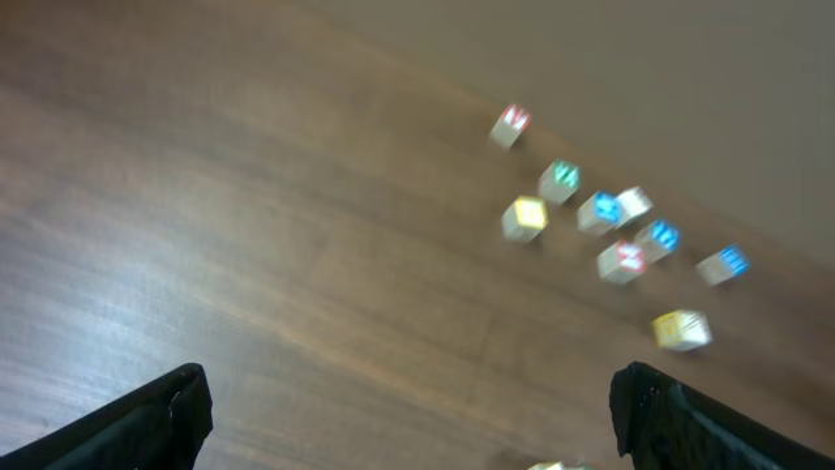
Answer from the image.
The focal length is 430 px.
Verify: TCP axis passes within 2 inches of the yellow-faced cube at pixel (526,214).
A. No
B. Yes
A
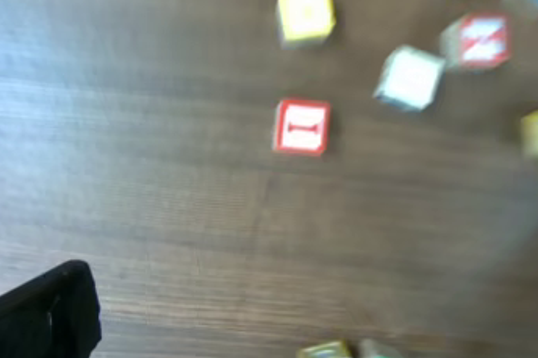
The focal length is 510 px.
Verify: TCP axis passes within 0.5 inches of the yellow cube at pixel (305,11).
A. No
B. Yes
A
